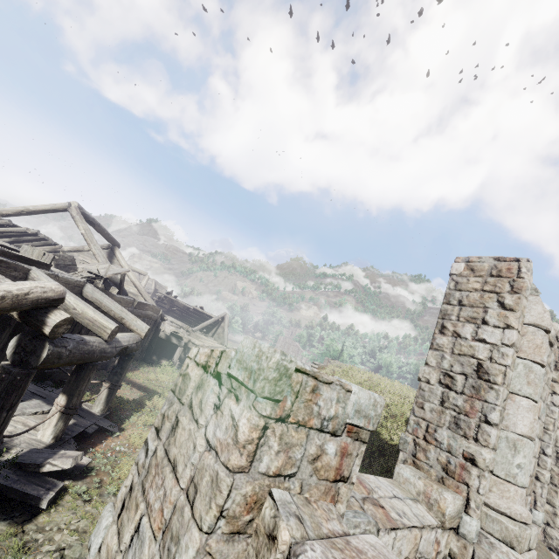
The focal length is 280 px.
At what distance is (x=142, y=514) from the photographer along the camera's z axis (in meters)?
2.03

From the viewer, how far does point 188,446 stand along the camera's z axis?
6.63ft

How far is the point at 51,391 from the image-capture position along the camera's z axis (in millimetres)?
7781

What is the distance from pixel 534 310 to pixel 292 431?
5.48m

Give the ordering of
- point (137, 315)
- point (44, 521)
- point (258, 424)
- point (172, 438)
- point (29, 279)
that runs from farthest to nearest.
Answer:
1. point (137, 315)
2. point (29, 279)
3. point (44, 521)
4. point (172, 438)
5. point (258, 424)

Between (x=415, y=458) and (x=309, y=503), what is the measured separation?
162 inches

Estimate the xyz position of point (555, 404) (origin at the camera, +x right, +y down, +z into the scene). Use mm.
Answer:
(7673, 3479, 7758)

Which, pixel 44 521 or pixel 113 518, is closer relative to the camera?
pixel 113 518

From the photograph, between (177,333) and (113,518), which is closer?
(113,518)

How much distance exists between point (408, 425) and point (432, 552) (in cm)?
179

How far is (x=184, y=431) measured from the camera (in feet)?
7.06

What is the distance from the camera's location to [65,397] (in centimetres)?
604

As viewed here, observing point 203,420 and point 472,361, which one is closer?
point 203,420

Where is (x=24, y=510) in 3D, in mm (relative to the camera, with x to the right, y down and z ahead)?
(-4049, 3661, 4430)

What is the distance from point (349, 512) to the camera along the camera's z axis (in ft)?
9.80

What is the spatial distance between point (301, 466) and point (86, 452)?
6736 mm

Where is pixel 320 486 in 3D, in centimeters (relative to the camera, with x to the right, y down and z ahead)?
(31, 153, 207)

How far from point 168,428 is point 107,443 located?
623 centimetres

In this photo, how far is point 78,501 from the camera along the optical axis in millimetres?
4832

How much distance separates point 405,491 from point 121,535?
409 centimetres

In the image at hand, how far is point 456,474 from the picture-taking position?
4.50 metres

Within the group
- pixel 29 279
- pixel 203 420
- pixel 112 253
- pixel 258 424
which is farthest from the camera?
pixel 112 253

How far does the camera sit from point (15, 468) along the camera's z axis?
4.75 meters
